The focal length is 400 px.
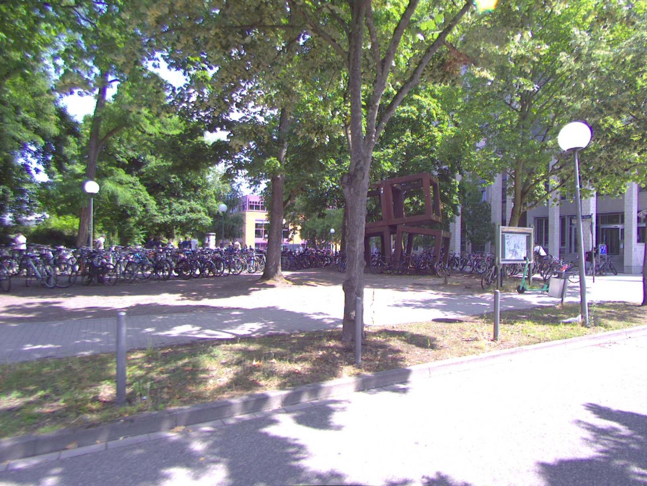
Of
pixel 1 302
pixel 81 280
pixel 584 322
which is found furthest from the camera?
pixel 81 280

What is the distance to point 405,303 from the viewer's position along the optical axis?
379 inches

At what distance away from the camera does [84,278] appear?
42.0 feet

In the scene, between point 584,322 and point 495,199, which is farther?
point 495,199

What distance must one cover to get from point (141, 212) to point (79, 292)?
2620 cm

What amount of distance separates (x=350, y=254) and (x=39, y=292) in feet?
26.7

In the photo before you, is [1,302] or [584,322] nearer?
[584,322]

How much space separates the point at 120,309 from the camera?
8.01 m

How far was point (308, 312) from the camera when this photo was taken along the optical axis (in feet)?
26.3

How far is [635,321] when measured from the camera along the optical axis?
7.88 m

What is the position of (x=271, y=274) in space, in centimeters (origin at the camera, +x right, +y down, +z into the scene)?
(-168, 99, 1307)

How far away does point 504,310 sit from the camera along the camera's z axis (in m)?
8.79

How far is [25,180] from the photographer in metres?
29.6

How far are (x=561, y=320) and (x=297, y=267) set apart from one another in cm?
1471

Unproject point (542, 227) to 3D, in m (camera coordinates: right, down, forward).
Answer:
(21.51, -1.43, 38.75)

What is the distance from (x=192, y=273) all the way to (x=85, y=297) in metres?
6.76

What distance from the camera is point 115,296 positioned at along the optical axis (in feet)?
30.3

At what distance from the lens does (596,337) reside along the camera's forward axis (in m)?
6.94

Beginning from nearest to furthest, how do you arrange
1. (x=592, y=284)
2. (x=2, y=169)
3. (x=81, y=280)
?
(x=81, y=280)
(x=592, y=284)
(x=2, y=169)

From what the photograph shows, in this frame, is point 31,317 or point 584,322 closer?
point 31,317

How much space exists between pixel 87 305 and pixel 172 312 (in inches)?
79.1

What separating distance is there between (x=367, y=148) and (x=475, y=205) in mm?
34700

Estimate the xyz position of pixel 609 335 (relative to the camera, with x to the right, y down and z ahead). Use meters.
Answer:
(5.26, 1.63, 7.20)
